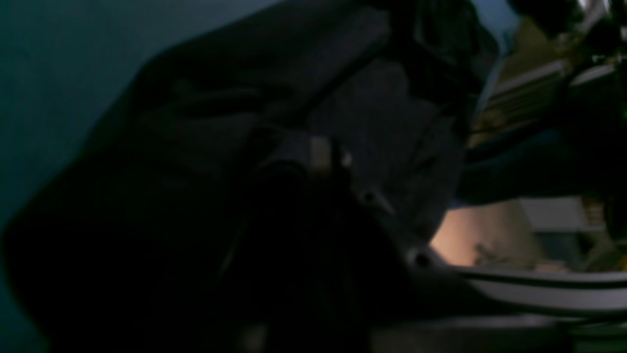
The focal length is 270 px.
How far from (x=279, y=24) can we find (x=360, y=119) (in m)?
0.094

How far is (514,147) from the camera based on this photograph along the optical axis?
2.774 ft

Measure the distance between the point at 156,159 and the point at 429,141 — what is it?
0.810 ft

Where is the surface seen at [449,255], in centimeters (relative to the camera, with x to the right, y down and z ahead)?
(84.8, 49.0, 171.7)

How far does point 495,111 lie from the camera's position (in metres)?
0.887

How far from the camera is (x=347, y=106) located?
214 mm

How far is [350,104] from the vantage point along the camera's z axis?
0.217m

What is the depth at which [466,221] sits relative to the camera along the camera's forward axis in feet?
6.186

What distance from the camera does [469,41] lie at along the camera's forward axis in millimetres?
398

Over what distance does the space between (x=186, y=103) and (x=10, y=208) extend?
79 millimetres

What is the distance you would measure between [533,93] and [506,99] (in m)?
0.069

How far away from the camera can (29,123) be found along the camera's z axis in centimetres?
11.0

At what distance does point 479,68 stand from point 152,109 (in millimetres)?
451

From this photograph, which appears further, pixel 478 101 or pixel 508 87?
pixel 508 87

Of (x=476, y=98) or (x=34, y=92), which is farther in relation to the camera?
(x=476, y=98)

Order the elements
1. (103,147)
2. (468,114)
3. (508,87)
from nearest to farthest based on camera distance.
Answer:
(103,147), (468,114), (508,87)

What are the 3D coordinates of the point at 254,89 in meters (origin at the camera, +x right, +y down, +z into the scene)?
(-0.038, -0.053, 0.159)

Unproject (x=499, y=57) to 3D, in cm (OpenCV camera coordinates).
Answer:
(33.2, -22.4, 48.5)

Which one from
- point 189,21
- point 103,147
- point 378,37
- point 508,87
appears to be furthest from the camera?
point 508,87

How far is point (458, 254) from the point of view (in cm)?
177.2

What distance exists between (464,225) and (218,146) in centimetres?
205.8

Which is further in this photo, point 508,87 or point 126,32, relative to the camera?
point 508,87

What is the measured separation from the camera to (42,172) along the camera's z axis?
109 mm
